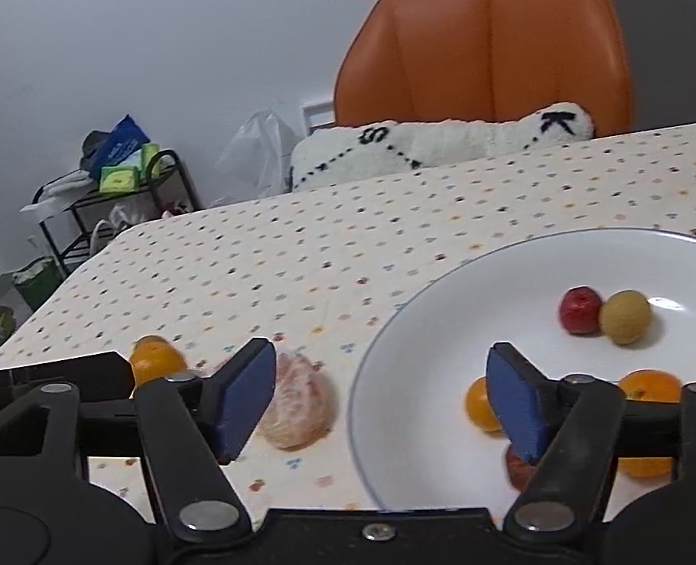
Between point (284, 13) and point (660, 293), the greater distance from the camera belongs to point (284, 13).
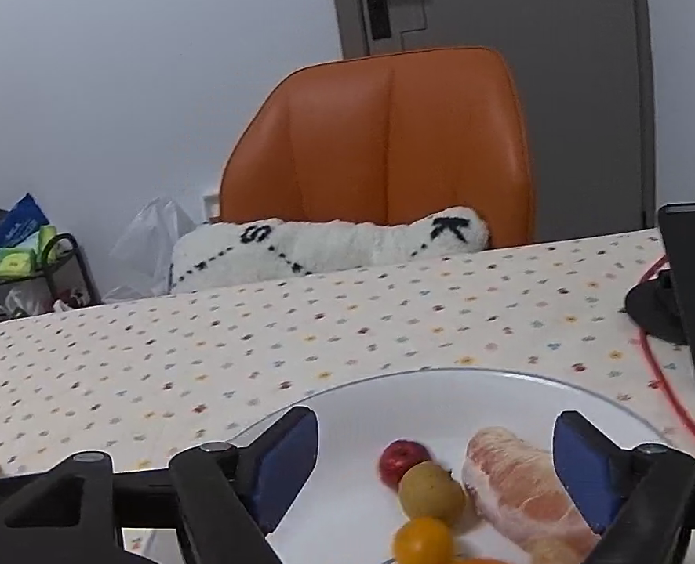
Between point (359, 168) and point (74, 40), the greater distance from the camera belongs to point (74, 40).
